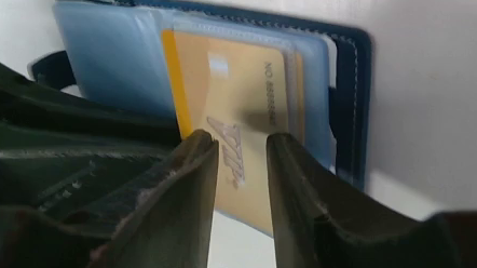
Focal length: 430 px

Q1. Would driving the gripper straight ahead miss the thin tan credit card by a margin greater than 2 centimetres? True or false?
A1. False.

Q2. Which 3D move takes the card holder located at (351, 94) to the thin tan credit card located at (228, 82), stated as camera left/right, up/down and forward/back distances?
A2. 4.0 centimetres left, then 0.4 centimetres up, then 2.4 centimetres forward.

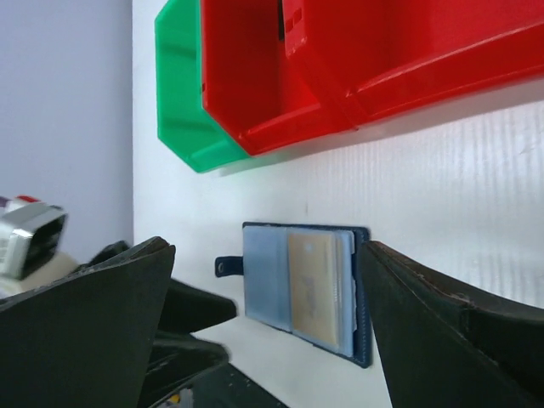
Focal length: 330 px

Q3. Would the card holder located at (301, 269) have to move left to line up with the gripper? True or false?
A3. True.

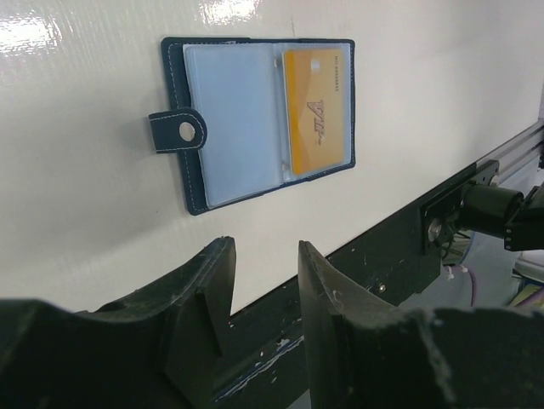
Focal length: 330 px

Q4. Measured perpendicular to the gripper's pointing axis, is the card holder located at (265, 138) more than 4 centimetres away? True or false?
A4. False.

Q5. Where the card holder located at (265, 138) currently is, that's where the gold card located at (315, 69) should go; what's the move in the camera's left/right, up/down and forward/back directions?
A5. 3.5 centimetres left, then 5.1 centimetres down, then 1.1 centimetres back.

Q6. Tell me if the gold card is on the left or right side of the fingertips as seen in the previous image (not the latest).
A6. Right.

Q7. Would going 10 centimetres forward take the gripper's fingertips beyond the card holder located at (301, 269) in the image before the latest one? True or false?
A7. True.

